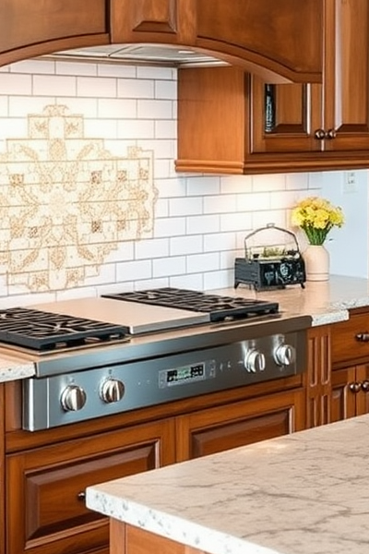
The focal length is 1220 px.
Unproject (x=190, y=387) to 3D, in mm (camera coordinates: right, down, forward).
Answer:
(18, 318, 3564)

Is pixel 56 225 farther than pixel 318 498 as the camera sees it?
Yes

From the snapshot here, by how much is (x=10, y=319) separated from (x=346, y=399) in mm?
1255

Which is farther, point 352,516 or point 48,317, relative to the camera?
point 48,317

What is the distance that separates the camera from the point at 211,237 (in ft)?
14.9

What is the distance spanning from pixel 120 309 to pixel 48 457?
721mm

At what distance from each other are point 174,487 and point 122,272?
227 cm

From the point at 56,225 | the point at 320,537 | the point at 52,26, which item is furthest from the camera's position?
the point at 56,225

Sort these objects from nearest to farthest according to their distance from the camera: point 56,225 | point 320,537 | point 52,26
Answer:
point 320,537
point 52,26
point 56,225

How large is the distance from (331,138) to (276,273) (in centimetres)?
54

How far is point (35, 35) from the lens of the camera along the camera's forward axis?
3317 millimetres

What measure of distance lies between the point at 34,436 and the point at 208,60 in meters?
1.48

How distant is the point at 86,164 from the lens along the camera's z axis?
404 centimetres

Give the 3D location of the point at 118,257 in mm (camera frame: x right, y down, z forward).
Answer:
(-226, -69, 4213)

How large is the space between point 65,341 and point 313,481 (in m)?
1.36

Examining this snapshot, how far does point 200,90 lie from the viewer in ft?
14.0

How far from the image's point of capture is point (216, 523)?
1.80 m

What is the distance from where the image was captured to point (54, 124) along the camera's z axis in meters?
3.93

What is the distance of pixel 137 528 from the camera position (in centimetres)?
195

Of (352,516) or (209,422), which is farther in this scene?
(209,422)

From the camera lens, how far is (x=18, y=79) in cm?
381

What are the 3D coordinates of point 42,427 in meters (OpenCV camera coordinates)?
(-0.36, 0.38, 3.19)

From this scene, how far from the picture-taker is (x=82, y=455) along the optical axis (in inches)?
132
